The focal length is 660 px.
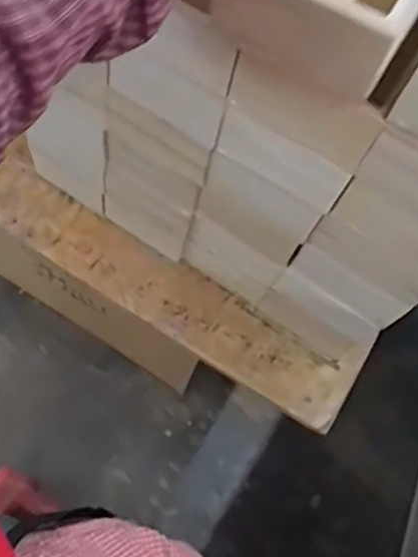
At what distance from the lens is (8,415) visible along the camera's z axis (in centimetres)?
114.1

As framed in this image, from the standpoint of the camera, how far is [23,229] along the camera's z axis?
0.748 metres

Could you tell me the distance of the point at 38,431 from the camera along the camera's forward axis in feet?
3.775

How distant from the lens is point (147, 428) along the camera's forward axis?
1.103 metres

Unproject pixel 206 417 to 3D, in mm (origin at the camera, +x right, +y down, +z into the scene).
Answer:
(-9, 233, 1146)

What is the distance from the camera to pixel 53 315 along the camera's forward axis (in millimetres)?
1163

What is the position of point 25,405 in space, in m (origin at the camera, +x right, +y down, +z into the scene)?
(-0.325, 0.220, 1.149)

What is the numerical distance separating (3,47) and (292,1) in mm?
147

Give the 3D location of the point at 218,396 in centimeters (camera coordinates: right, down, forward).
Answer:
(1.0, 20.0, 116.2)

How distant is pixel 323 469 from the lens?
1.144 metres

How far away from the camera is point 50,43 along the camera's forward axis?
0.283 meters

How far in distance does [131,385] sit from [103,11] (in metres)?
0.935

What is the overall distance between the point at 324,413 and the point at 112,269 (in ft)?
0.898

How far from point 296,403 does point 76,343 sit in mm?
557

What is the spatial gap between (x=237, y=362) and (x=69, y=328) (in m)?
0.522

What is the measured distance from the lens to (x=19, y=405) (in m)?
1.147

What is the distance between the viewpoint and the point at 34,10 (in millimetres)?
281
